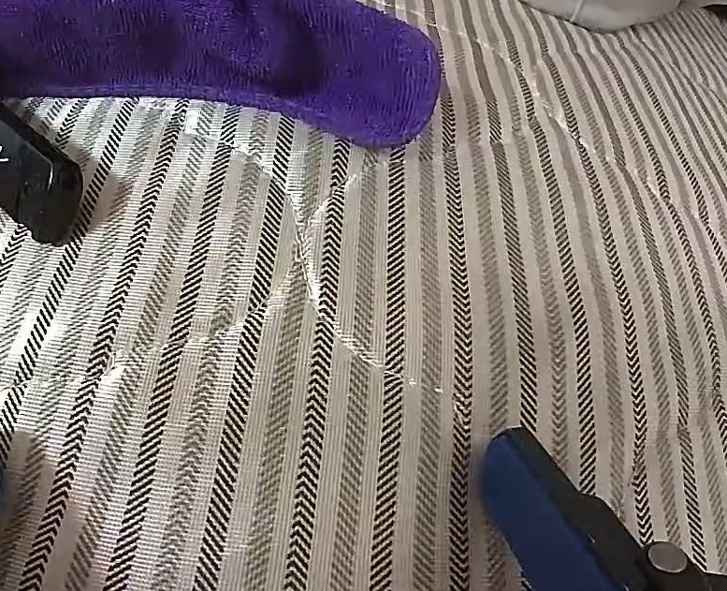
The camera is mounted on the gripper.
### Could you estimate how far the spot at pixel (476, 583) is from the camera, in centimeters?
10.5cm

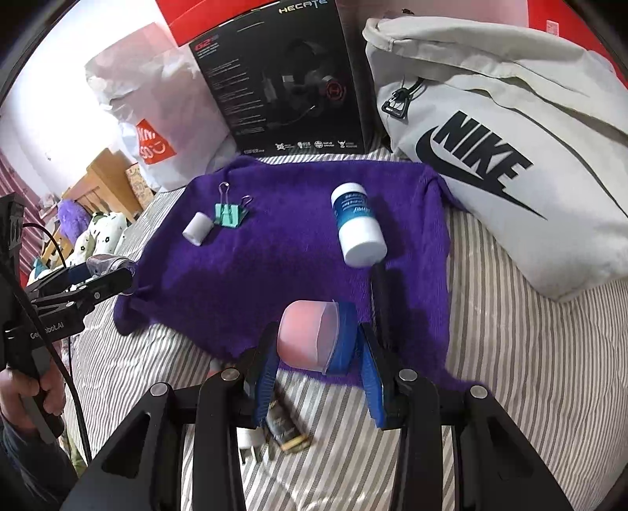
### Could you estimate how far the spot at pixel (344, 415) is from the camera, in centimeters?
15.2cm

